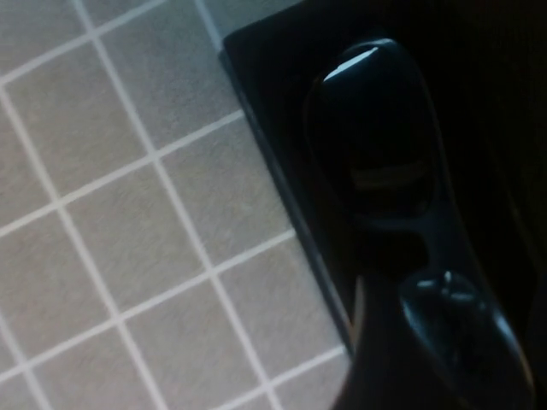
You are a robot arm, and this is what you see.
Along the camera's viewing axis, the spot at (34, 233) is 20 centimetres out.
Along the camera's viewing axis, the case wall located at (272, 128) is 18 centimetres out.
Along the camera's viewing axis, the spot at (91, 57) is 19 centimetres out.
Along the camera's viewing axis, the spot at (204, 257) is 19 centimetres out.
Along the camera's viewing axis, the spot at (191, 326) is 20 centimetres out.
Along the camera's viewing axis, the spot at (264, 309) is 20 centimetres out.
